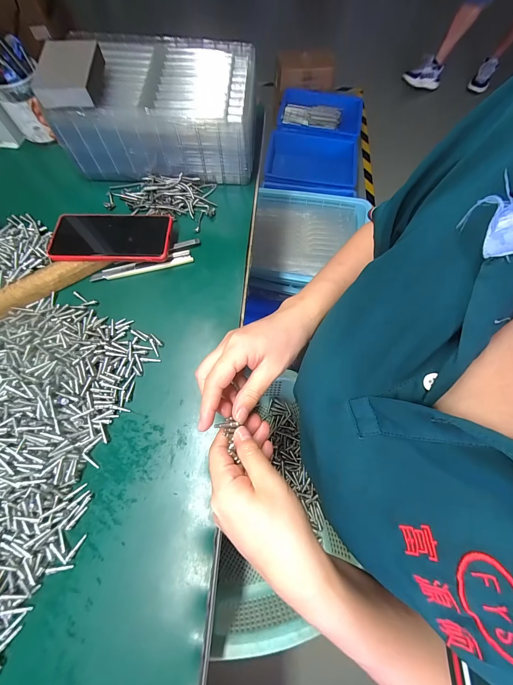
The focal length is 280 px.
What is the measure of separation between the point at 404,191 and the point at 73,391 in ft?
1.32

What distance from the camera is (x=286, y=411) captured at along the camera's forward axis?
0.47 metres

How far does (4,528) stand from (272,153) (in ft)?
4.84

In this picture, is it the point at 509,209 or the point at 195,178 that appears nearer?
the point at 509,209

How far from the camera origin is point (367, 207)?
30.53 inches

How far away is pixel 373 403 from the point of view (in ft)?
0.62

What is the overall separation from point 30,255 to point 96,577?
1.279ft

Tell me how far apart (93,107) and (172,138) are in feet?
0.32

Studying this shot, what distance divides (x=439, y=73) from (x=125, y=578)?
2549mm

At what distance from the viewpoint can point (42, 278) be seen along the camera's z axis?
0.38 metres

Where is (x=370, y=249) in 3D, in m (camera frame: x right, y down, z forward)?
(0.129, -0.105, 0.321)

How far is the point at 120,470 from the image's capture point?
0.31 m

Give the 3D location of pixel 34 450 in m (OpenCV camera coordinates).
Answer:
(-0.231, 0.112, 0.295)

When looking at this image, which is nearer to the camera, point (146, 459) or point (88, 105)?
point (146, 459)

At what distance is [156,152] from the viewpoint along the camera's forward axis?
16.02 inches

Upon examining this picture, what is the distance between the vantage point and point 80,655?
0.822 ft

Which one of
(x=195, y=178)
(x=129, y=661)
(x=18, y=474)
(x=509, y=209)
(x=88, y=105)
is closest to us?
(x=509, y=209)

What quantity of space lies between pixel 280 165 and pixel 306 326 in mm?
1297

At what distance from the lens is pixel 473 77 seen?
5.376 ft

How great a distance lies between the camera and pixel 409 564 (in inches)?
6.58

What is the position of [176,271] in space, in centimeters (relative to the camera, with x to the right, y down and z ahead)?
(-11.3, -10.1, 40.3)

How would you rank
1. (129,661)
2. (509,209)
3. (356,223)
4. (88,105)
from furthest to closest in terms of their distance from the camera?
(356,223), (88,105), (129,661), (509,209)

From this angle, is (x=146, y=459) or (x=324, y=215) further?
(x=324, y=215)
